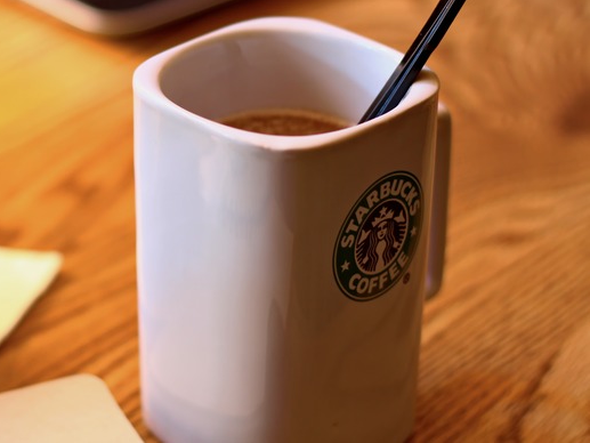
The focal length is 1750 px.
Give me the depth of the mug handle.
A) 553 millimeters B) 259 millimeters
A
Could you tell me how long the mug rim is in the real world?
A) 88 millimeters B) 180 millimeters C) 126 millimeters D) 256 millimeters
A
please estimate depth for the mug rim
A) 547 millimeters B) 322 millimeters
A
